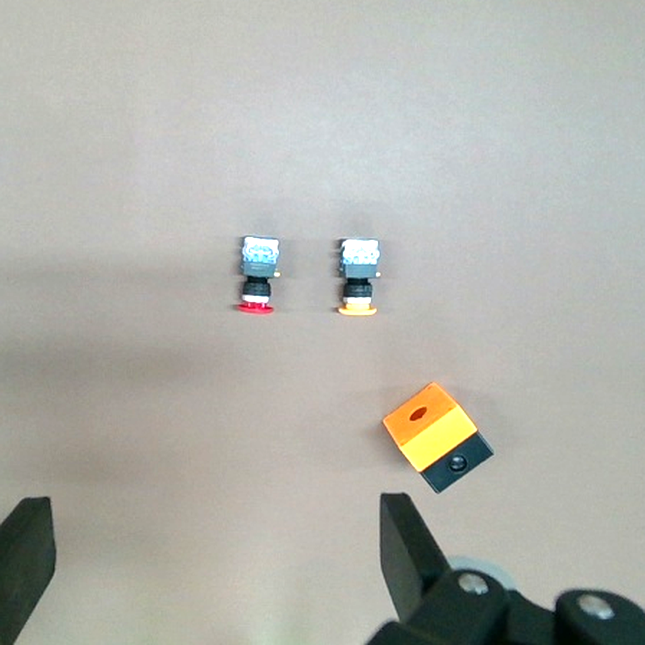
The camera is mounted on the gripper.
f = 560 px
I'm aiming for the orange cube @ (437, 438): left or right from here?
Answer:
Right
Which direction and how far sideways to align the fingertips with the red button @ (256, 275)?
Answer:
0.017 metres right
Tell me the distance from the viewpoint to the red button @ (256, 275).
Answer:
0.561 metres
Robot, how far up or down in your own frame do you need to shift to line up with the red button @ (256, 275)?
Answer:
0.041 metres up
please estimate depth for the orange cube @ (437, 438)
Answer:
0.539 metres
